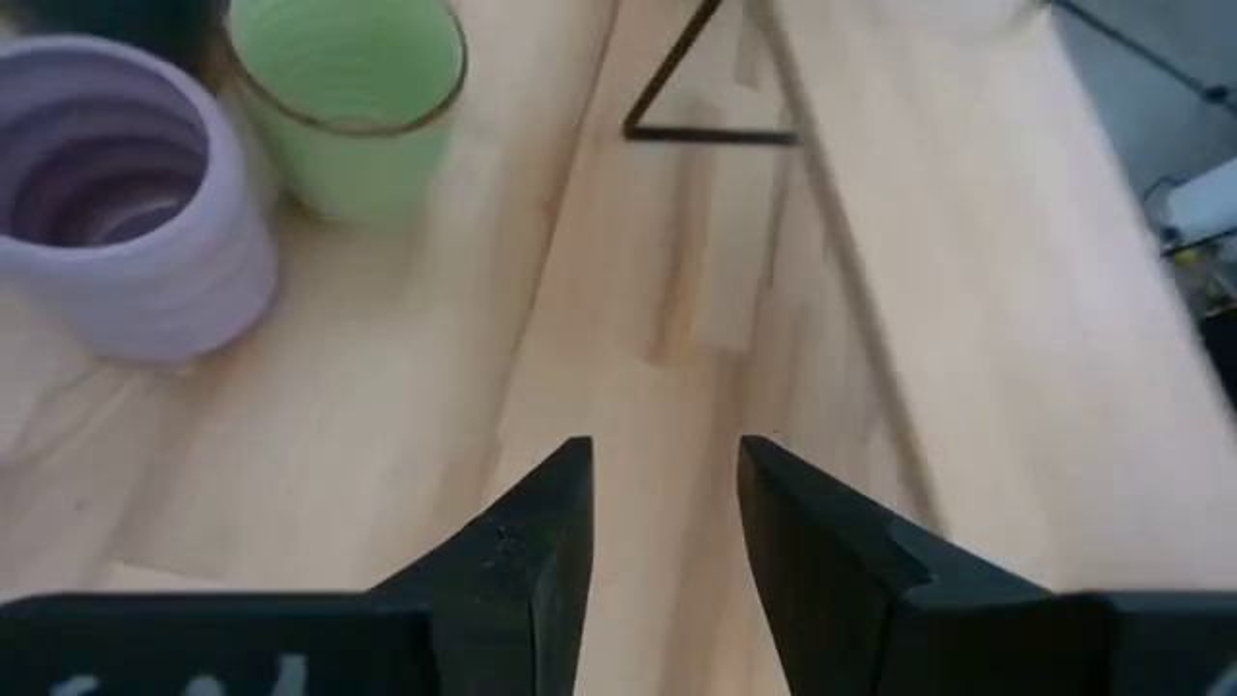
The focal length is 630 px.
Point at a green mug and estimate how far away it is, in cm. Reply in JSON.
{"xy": [350, 64], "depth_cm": 27.4}
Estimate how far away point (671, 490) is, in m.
0.343
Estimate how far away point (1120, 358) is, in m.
0.281
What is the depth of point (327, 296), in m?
0.308
